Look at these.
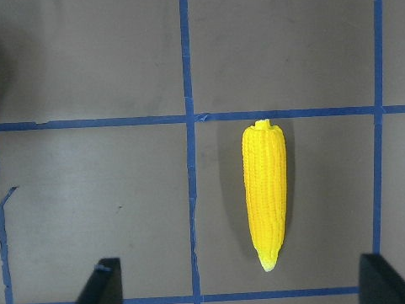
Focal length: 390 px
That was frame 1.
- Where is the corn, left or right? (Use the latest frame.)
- Right.
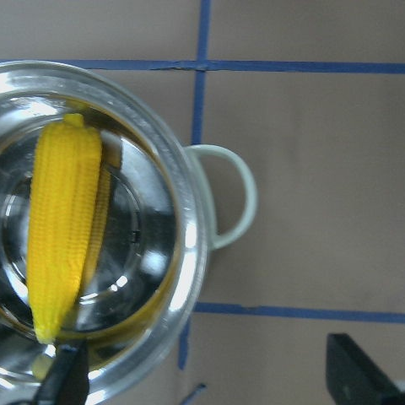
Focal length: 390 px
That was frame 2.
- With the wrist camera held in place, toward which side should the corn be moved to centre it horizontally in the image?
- Right.
